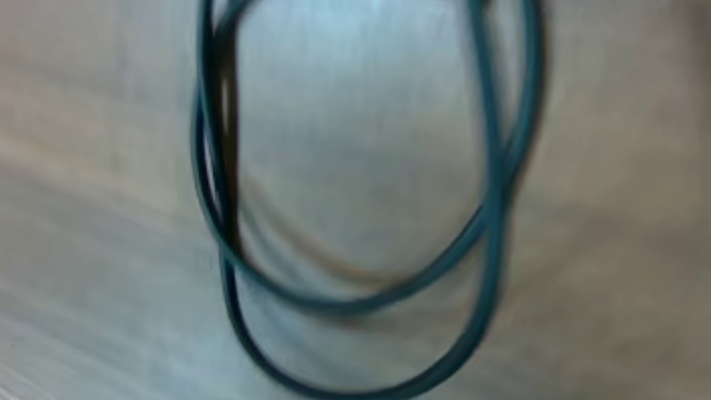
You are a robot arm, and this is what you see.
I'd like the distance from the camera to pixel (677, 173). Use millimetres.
181 mm

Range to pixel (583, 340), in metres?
0.201 m

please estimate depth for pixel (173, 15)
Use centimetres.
27.0 cm

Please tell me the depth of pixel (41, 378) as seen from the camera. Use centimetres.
35.7 cm

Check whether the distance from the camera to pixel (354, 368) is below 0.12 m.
no

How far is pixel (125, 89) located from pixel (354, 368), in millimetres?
155 mm

